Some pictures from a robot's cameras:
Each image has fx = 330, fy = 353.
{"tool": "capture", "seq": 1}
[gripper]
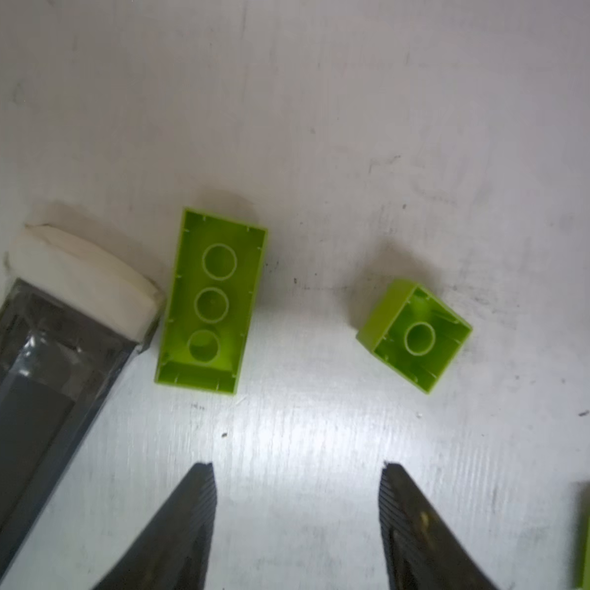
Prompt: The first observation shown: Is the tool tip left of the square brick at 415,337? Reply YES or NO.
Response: YES.

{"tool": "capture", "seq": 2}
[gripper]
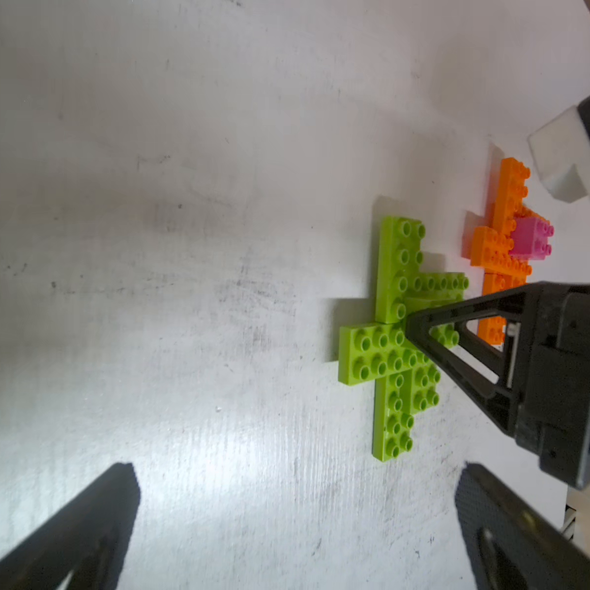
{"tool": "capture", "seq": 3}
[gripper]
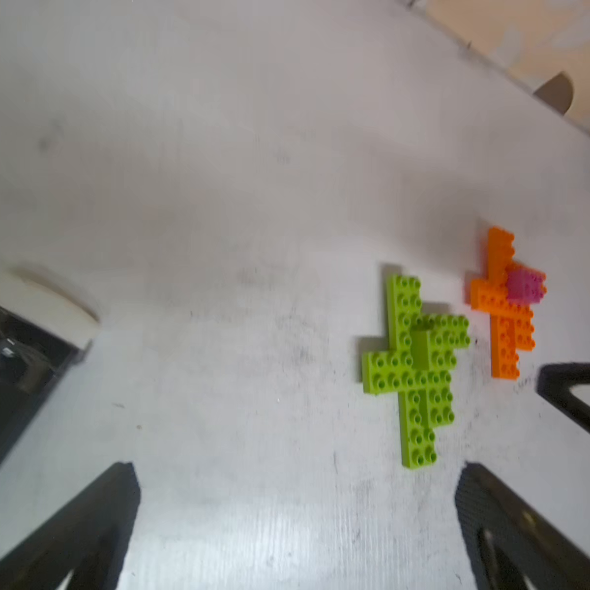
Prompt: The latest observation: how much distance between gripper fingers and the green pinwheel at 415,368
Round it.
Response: About 22 centimeters from the green pinwheel at 415,368.

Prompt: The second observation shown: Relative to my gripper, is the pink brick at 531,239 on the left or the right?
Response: That's right.

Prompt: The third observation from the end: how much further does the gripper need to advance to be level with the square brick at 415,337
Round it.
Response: About 5 centimeters.

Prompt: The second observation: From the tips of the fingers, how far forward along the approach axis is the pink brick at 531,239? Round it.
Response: Approximately 21 centimeters.

